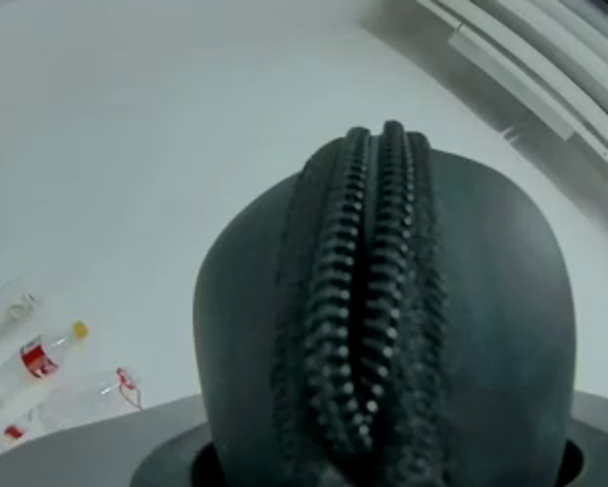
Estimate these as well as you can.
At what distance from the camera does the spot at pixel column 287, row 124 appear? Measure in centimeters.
~92.6 centimeters.
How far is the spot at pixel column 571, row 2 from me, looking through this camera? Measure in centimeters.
~80.6 centimeters.
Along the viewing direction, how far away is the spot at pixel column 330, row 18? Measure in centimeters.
~147.7 centimeters.
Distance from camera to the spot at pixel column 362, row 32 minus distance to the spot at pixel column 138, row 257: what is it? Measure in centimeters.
~92.0 centimeters.
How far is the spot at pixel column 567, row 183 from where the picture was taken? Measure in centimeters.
~119.1 centimeters.
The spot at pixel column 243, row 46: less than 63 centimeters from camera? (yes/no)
No.
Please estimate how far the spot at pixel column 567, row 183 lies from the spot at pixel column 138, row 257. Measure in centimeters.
~186.1 centimeters.
